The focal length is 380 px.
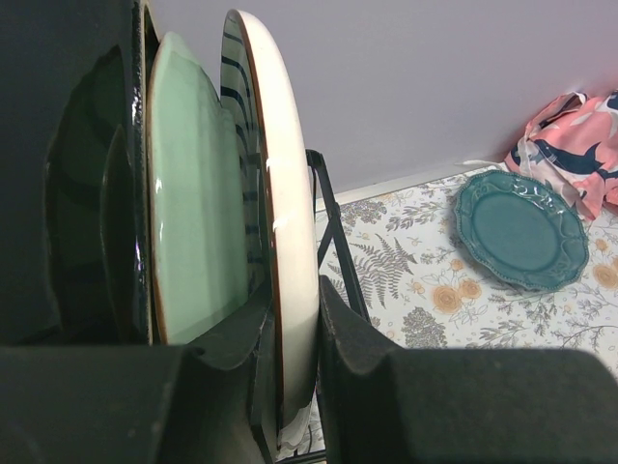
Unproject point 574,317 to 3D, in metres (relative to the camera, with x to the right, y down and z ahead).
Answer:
(0.377, 0.113, 0.517)

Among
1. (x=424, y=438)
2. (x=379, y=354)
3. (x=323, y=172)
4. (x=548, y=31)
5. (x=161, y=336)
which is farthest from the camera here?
(x=548, y=31)

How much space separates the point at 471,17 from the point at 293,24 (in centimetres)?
20.4

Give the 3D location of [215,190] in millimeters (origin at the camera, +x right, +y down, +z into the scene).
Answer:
(-26, -14, 115)

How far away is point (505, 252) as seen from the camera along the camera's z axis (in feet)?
1.790

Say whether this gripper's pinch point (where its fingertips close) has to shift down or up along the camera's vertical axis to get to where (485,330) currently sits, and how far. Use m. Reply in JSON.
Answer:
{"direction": "down", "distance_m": 0.106}

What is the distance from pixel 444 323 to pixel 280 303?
1.476 ft

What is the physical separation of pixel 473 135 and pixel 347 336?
60.7cm

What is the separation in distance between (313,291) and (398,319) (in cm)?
41.6

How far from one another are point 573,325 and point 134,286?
23.49 inches

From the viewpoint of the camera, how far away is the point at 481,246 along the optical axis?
0.541m

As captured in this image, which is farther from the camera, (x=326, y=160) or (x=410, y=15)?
(x=326, y=160)

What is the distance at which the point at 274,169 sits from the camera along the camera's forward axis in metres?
0.101

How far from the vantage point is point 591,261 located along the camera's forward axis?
22.27 inches

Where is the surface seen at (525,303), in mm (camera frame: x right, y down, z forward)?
(311, 93, 520)

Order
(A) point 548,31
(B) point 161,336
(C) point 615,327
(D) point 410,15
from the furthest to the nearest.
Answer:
(C) point 615,327 → (A) point 548,31 → (D) point 410,15 → (B) point 161,336

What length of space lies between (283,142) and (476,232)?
522 mm

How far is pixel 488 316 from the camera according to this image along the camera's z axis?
50.4 cm

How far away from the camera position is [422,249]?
1.783 feet

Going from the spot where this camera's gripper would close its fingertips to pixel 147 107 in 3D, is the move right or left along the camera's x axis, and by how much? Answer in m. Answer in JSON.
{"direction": "left", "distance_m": 0.040}

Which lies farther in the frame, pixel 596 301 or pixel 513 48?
pixel 596 301

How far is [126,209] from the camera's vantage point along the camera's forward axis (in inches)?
3.81

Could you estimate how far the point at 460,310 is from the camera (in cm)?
50.5

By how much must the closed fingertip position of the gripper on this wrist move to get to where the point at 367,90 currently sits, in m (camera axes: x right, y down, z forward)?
(0.076, -0.183, 0.279)

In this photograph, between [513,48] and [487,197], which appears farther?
[487,197]

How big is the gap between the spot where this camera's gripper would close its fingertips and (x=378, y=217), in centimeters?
43.2

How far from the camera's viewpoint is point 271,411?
0.091m
